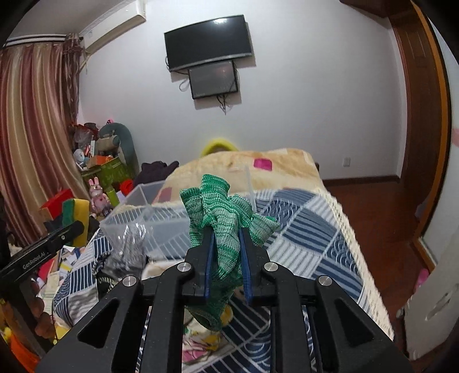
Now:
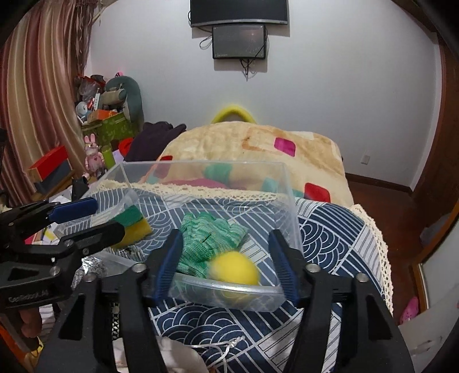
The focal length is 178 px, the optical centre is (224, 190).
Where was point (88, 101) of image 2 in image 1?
[84, 148]
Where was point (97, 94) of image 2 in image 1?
[93, 141]
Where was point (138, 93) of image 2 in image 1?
[130, 139]
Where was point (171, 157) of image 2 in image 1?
[170, 188]
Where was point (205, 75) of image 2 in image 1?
[188, 115]
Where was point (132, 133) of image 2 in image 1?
[129, 176]
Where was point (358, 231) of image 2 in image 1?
[310, 199]
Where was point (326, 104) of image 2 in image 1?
[299, 120]
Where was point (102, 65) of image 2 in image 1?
[92, 114]
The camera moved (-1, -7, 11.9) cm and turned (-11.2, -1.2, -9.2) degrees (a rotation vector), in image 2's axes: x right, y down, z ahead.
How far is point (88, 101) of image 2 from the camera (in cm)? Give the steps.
Same point in image 1: (84, 148)
Lens distortion: too large to triangulate
Depth by eye: about 125.3 cm
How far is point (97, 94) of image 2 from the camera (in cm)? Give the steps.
Same point in image 1: (93, 141)
Lens distortion: too large to triangulate
Depth by eye: about 120.5 cm
